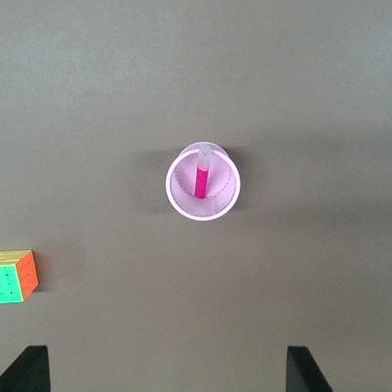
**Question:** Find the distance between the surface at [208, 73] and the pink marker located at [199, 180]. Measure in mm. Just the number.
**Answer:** 147

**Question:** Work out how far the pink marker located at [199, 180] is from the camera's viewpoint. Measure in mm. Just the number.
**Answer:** 540

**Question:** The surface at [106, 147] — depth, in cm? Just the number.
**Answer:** 58.2

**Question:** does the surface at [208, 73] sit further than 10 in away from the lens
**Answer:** Yes

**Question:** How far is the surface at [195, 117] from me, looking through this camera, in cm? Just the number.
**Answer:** 57.0

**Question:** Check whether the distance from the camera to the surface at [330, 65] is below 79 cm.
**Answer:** Yes

